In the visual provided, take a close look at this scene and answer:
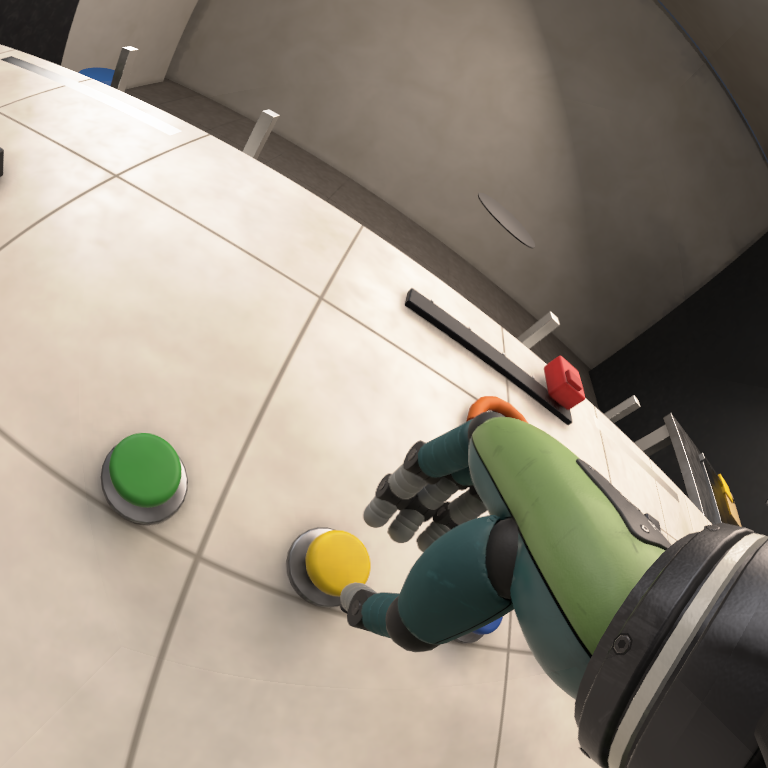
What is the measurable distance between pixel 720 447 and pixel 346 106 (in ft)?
11.701

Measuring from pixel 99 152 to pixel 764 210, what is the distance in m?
4.176

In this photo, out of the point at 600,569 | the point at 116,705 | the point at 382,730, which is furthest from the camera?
the point at 382,730

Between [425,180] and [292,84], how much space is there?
127.4 centimetres

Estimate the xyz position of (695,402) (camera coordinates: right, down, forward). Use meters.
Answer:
(2.339, 0.139, 2.263)

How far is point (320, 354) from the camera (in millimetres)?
316

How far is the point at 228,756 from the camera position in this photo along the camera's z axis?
0.400ft

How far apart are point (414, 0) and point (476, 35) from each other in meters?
0.486

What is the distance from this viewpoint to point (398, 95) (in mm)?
2215

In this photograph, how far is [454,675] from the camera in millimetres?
219

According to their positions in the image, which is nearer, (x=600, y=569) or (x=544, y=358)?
(x=600, y=569)

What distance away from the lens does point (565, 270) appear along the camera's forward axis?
294.4 centimetres

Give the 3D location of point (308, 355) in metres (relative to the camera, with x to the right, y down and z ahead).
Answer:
(-0.061, -0.023, 0.308)

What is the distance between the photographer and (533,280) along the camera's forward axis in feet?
10.103

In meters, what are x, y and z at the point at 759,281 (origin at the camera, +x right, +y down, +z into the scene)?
(3.020, -0.824, 2.004)

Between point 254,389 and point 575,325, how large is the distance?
11.847 feet

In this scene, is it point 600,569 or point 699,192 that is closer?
point 600,569

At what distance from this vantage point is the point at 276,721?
0.148 metres

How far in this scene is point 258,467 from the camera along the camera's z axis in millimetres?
232

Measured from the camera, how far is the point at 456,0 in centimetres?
163.4

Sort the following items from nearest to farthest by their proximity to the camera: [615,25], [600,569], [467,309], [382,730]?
[600,569]
[382,730]
[467,309]
[615,25]

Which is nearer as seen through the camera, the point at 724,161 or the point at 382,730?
the point at 382,730

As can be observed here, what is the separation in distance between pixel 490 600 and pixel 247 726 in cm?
16.8
